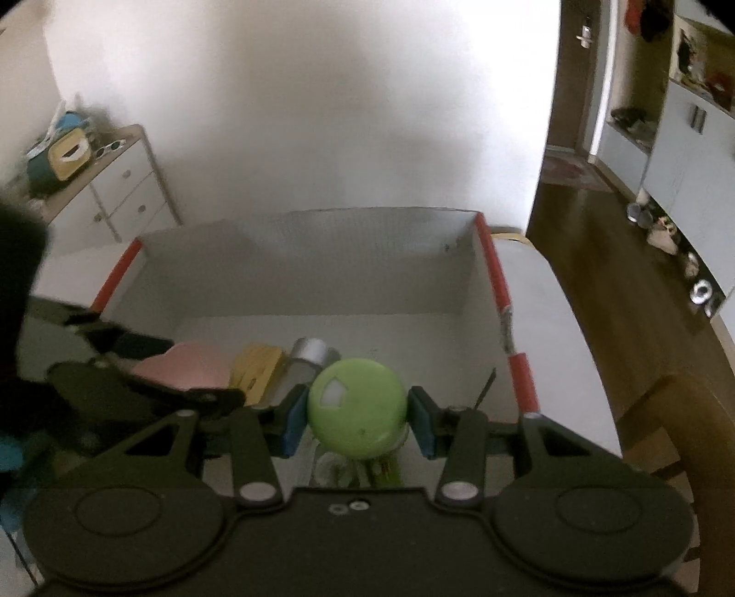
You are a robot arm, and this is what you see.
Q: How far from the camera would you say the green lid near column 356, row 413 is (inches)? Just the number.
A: 5.0
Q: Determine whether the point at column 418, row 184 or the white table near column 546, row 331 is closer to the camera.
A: white table near column 546, row 331
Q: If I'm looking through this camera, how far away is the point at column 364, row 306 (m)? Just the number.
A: 0.299
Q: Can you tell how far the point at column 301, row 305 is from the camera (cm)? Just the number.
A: 30.2
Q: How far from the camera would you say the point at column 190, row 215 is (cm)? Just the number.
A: 115.7
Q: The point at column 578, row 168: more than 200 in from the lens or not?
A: No.
